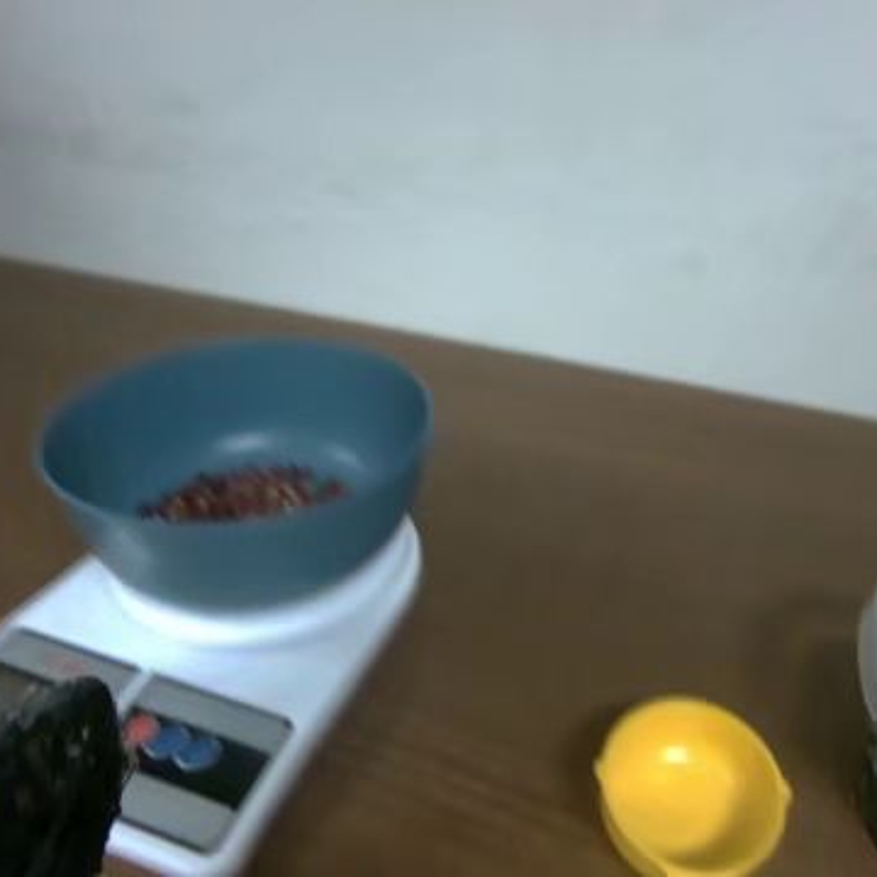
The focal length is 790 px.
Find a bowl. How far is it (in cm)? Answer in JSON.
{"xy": [244, 403], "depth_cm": 42.3}
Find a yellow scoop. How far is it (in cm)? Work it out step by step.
Position in the image: (697, 795)
Endpoints: (602, 786), (785, 786)
Apparent size = 785 - 602 = 183 px
Actual size ≈ 6.8 cm
Depth = focal length · actual size / apparent size = 790 · 6.8 / 183 = 29.4 cm
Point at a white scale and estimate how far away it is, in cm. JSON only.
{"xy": [232, 683], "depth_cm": 32.2}
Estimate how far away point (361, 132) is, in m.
0.636
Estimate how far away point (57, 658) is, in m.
0.330
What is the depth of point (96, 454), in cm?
36.5
